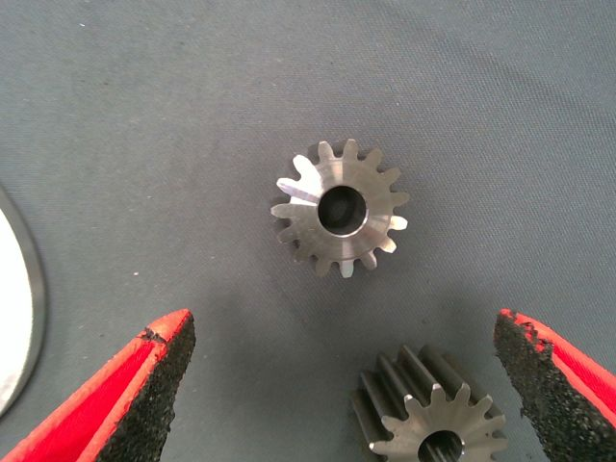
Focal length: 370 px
larger camera distance the surface at [100, 434] or the smaller gear at pixel [338, 210] - The smaller gear at pixel [338, 210]
the surface at [397, 438] range from camera - 4.6 inches
depth of the surface at [251, 67] - 5.0 inches
distance camera to the surface at [228, 51] - 4.9 inches
the surface at [98, 329] camera distance - 5.2 inches
depth at the surface at [498, 127] - 5.5 inches
the surface at [399, 377] depth from viewpoint - 5.3 inches
